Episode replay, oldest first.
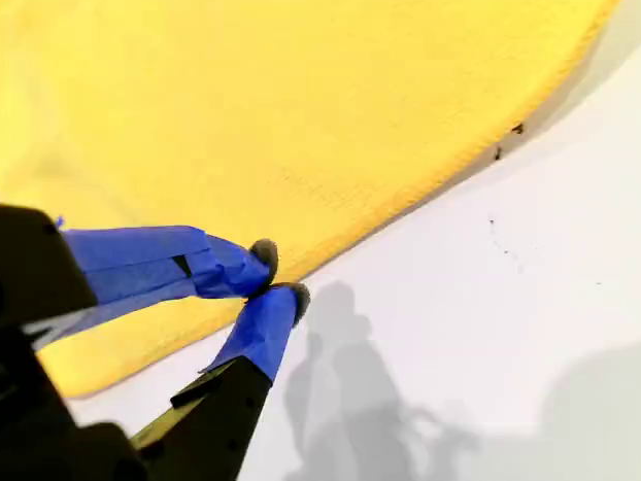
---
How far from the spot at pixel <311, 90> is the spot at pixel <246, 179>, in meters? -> 0.046
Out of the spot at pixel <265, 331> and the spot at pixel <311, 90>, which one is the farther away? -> spot at pixel <311, 90>
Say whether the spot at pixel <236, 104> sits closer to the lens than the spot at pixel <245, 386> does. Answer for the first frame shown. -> no
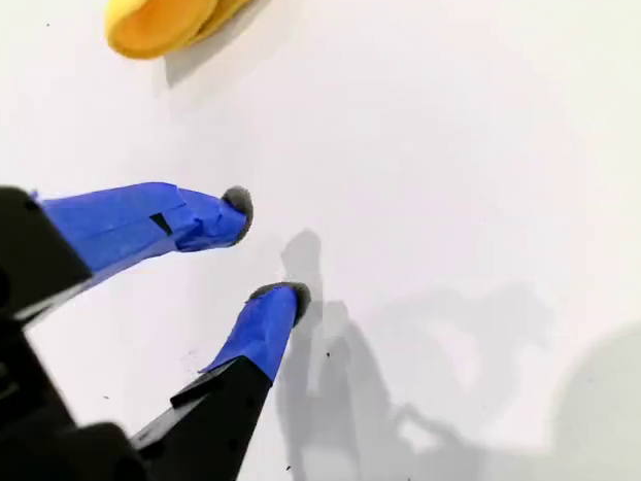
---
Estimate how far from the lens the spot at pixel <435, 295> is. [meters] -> 0.147
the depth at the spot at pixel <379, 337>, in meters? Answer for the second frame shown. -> 0.158
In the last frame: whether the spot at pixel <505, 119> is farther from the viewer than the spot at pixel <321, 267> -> no
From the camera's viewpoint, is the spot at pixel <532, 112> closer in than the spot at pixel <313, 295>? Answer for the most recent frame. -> yes
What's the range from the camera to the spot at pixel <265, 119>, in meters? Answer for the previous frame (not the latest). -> 0.195
